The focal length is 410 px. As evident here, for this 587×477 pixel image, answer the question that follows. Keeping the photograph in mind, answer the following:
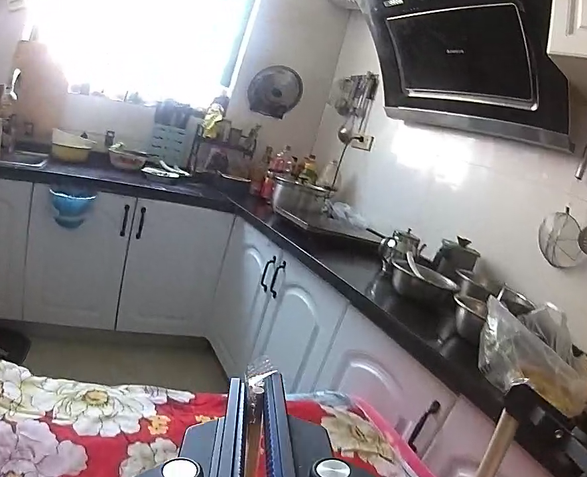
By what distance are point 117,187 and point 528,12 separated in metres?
1.50

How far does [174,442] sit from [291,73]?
203.1 centimetres

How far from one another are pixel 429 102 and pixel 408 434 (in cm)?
121.6

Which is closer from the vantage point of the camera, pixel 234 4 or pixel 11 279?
pixel 11 279

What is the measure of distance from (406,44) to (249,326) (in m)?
1.25

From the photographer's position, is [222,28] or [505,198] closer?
[505,198]

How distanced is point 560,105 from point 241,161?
1530 millimetres

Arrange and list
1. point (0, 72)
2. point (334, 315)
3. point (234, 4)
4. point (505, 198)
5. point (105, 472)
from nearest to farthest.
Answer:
point (105, 472), point (334, 315), point (505, 198), point (0, 72), point (234, 4)

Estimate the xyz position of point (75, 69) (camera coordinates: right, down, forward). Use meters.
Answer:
(-1.048, -0.889, 1.717)

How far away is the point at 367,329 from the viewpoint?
911 millimetres

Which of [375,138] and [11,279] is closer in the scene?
[11,279]

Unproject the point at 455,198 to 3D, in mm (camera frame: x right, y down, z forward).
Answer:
(595, -159, 1424)

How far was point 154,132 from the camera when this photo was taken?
76.14 inches

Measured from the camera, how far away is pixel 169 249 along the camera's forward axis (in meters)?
1.59

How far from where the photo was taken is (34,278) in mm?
1362

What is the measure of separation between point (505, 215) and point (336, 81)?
134.5 centimetres

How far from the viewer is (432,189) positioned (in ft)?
5.01

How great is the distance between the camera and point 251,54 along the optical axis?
2049mm

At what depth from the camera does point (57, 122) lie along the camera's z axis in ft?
5.50

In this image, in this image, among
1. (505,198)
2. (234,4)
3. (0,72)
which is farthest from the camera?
(234,4)

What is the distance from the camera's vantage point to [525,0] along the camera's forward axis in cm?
87.4

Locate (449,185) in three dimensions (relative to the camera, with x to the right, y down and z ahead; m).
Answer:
(0.587, -0.211, 1.461)

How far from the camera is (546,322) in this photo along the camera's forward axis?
0.63m
